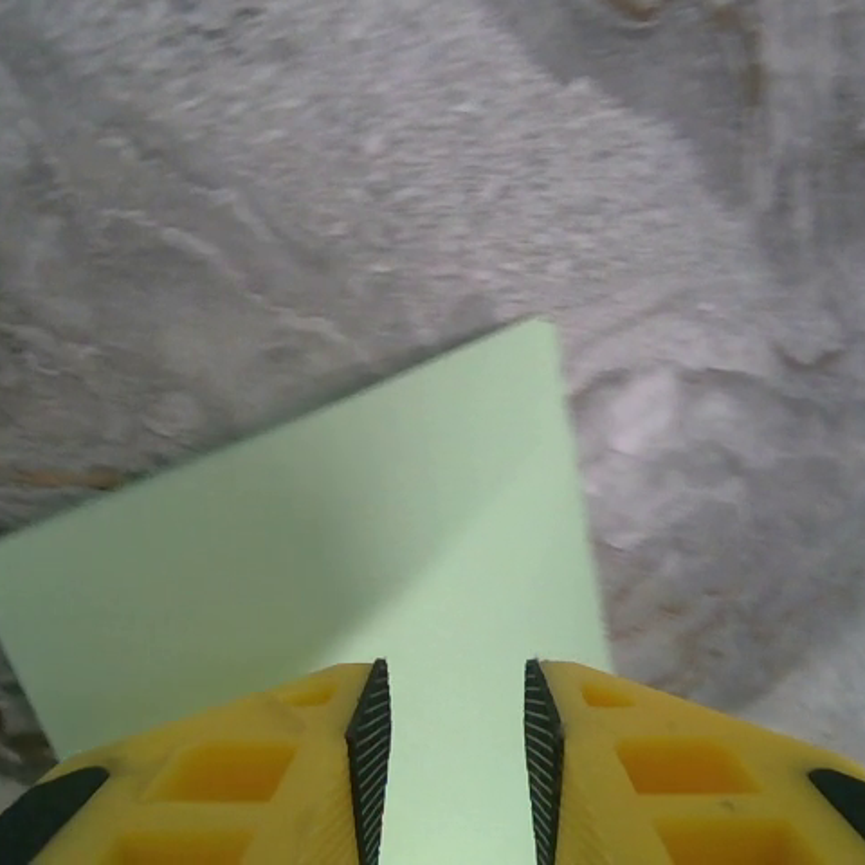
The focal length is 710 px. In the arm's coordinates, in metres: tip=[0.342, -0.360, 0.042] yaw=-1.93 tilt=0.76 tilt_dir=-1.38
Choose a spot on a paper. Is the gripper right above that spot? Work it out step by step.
Paper: at (312, 541)
Where the gripper would land: (363, 647)
Gap right in the image ≈ -0.009 m
Gap up in the image ≈ 0.018 m
Image right, in the arm's axes = (cos(yaw), sin(yaw)) = (cos(-1.93), sin(-1.93)) = (-0.352, -0.936)
Image up, in the arm's axes = (-sin(yaw), cos(yaw)) = (0.936, -0.352)
Move = gap right · image right + gap up · image up = -0.009 · (-0.352, -0.936) + 0.018 · (0.936, -0.352) = (0.020, 0.002) m
New position = tip + move = (0.342, -0.360) + (0.020, 0.002) = (0.362, -0.358) m
Distance to move = √(0.020² + 0.002²) = 0.02010 m
Lined up (within 0.02 m)? 0.02010 ≥ 0.02, so no
